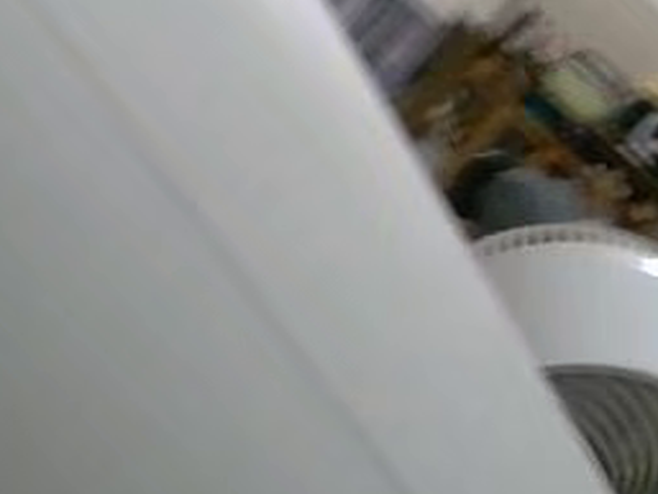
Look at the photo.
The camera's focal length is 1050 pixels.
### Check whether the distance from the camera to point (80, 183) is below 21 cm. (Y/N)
Y

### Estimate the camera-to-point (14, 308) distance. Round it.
9 cm

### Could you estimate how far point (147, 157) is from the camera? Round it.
9 cm

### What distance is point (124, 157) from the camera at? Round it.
9 cm

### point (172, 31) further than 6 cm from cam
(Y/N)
Y

